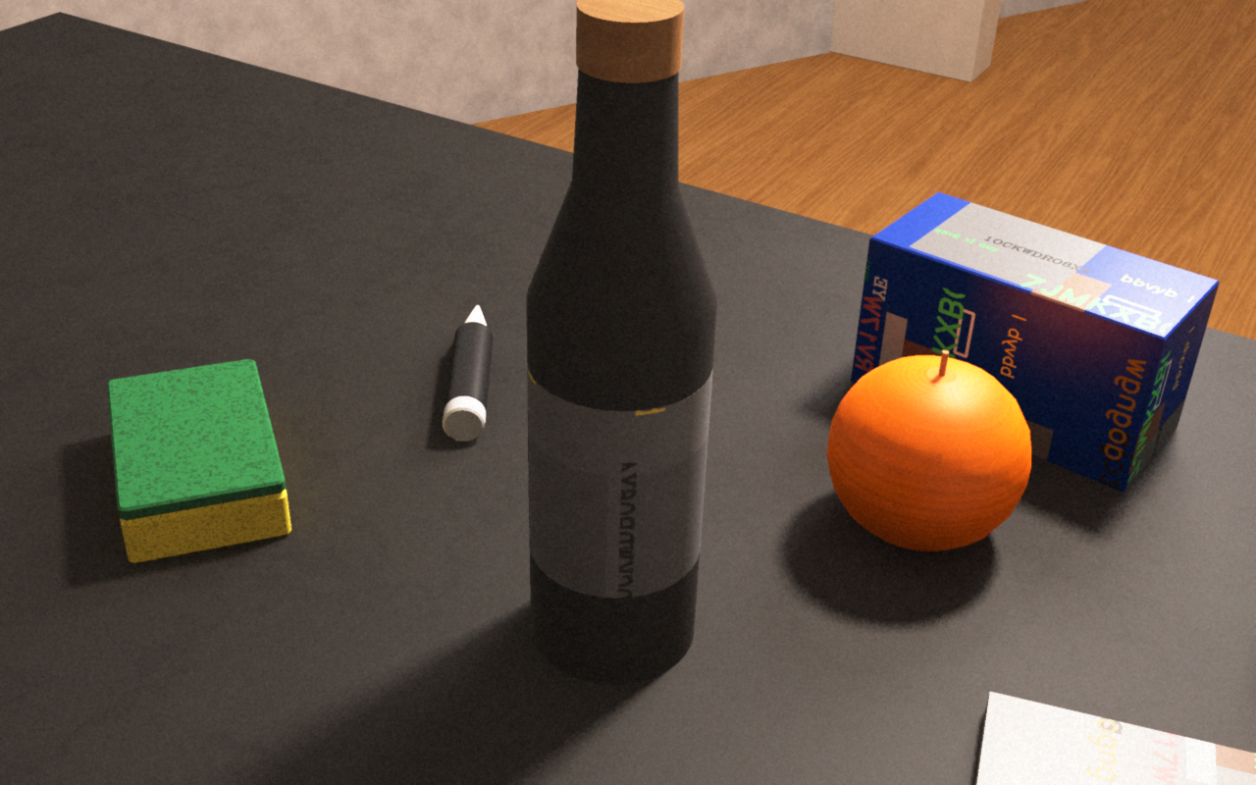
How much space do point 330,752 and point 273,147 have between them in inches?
19.83

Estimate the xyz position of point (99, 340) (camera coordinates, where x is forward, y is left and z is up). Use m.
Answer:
(0.677, 0.253, 0.025)

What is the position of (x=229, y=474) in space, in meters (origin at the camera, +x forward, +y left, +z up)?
(0.544, 0.154, -0.032)

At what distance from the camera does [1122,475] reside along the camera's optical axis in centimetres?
59.2

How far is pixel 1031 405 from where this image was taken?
0.606 metres

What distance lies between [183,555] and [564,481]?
18.1 centimetres

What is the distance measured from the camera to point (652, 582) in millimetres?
471

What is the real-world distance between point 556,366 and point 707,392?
5.2 centimetres

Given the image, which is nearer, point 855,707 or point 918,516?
point 855,707

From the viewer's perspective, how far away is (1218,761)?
45.8 centimetres

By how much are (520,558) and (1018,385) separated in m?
0.227

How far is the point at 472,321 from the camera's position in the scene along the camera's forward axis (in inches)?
26.36

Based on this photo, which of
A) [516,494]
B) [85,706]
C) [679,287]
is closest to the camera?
[679,287]

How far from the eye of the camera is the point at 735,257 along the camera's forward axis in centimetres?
76.6

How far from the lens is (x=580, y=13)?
388mm

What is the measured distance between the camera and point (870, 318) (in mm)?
640
